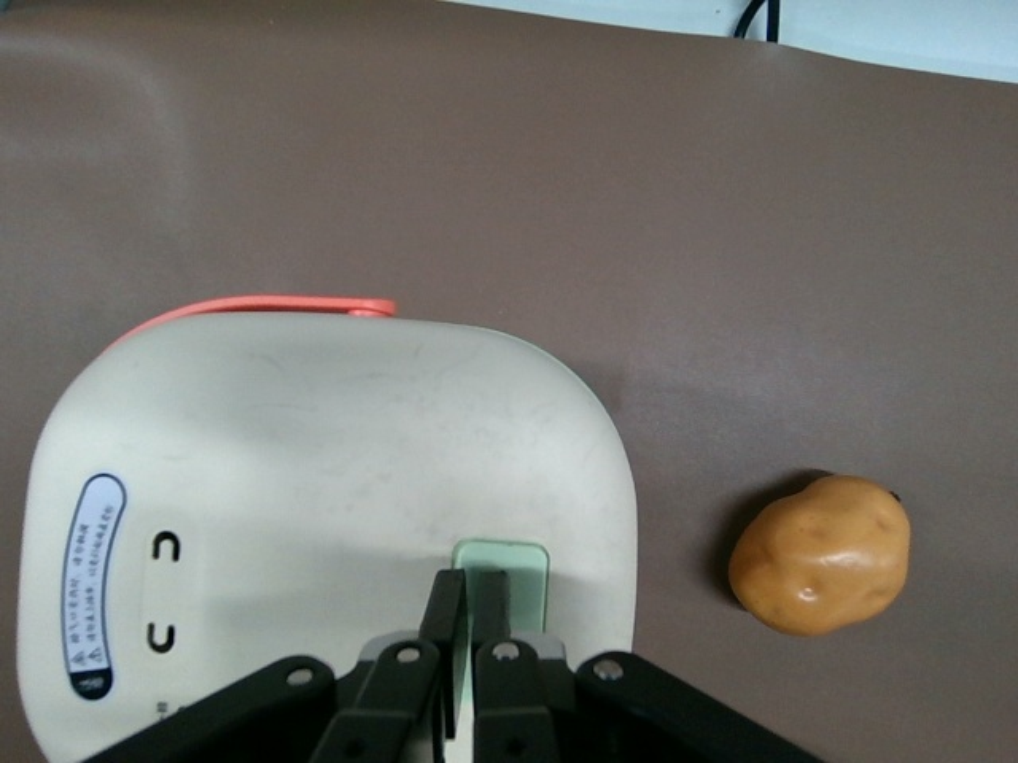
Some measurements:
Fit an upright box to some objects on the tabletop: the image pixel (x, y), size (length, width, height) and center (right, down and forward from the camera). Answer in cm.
1. brown potato: [831, 555]; [8.8, 6.3, 5.7]; [15.6, 8.8, 31.5] cm

